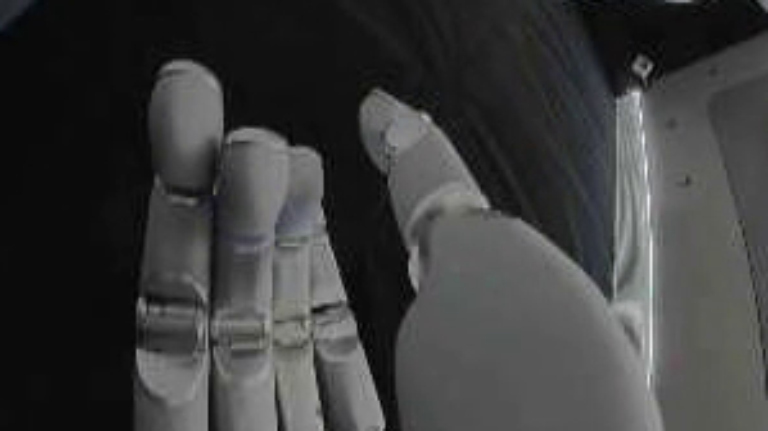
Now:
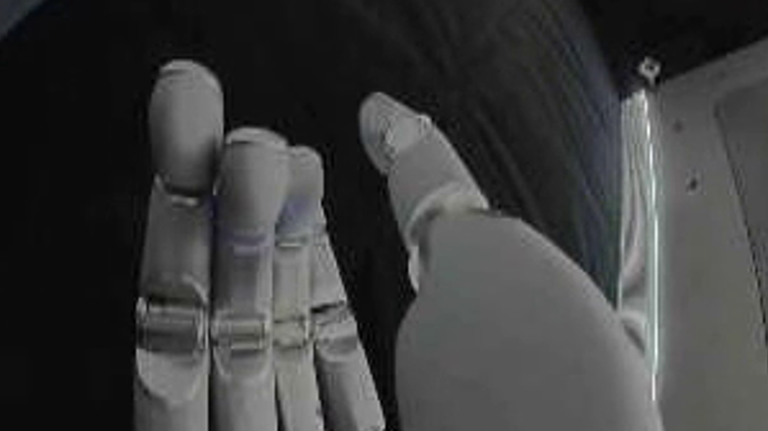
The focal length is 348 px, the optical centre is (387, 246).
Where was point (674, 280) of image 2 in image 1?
[668, 278]
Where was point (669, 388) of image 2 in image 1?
[664, 385]
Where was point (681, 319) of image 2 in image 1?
[676, 316]
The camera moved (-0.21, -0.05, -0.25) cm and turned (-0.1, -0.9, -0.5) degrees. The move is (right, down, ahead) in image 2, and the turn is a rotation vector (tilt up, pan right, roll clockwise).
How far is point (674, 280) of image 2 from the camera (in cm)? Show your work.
In image 1: (668, 278)
Lens distortion: too large to triangulate
Depth by eye ≈ 157.3 cm
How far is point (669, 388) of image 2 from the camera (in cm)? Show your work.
In image 1: (664, 385)
Lens distortion: too large to triangulate
Depth by eye ≈ 133.4 cm
